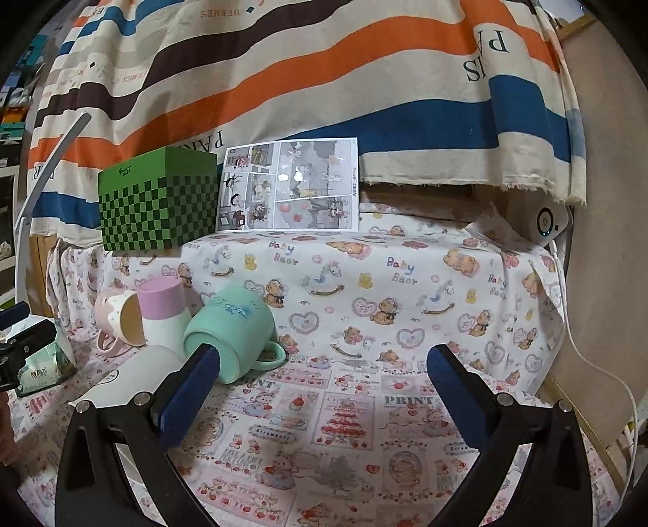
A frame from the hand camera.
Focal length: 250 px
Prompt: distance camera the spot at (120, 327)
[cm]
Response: 25 cm.

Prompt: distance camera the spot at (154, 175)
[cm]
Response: 24 cm.

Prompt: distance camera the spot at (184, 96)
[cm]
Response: 29 cm.

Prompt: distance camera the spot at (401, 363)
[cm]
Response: 30 cm.

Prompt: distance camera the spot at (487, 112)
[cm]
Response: 21 cm.

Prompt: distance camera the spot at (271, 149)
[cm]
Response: 37 cm.

